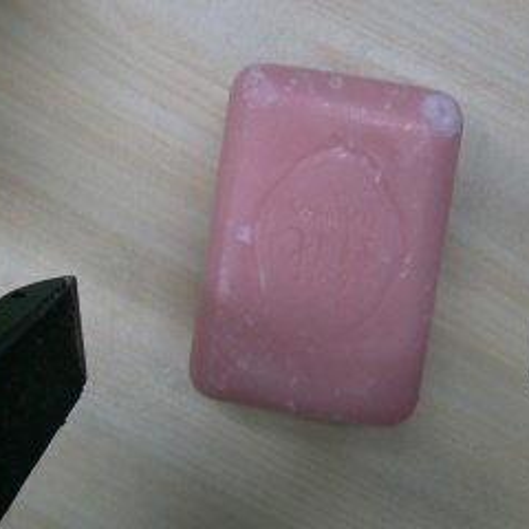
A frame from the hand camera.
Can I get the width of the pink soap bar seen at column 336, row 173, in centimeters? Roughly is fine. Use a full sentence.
Measured across, the pink soap bar seen at column 336, row 173 comes to 5cm.
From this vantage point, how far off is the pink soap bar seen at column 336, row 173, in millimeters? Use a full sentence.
In this image, the depth of the pink soap bar seen at column 336, row 173 is roughly 105mm.
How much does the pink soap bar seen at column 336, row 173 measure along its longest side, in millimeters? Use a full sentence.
A ruler laid along the pink soap bar seen at column 336, row 173 would read about 75mm.
